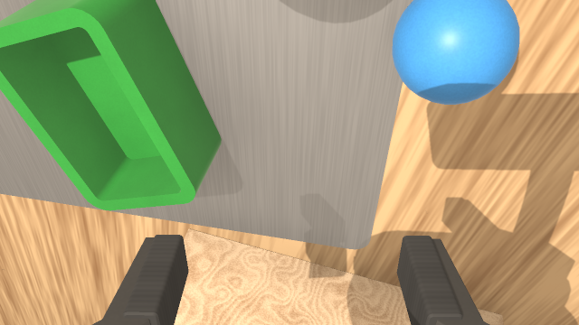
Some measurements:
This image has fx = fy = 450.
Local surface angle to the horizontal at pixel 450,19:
50°
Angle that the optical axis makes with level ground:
48°
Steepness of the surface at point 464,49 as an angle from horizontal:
23°
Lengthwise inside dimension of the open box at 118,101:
3.3 inches
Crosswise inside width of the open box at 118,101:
2.0 inches
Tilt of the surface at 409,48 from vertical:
39°
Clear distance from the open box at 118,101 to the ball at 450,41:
3.8 inches
